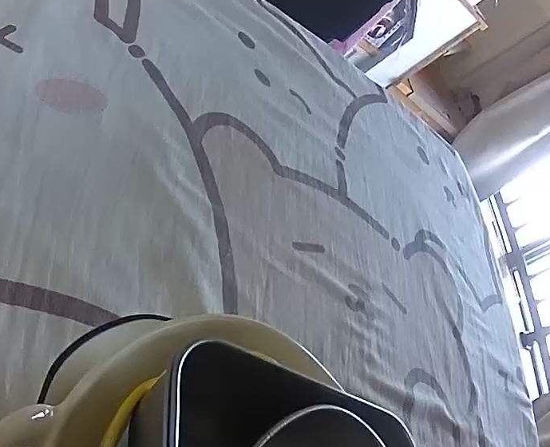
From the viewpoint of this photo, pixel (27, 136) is 29.8 cm away.
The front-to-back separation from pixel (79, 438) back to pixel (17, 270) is 8.3 cm.
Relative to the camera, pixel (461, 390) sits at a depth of 50.2 cm.
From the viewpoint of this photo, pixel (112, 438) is 17.5 cm away.
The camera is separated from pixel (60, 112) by 32.4 cm.
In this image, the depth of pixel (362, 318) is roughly 43.7 cm.
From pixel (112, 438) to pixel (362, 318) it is 28.6 cm.
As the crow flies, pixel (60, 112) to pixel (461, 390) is 40.0 cm.
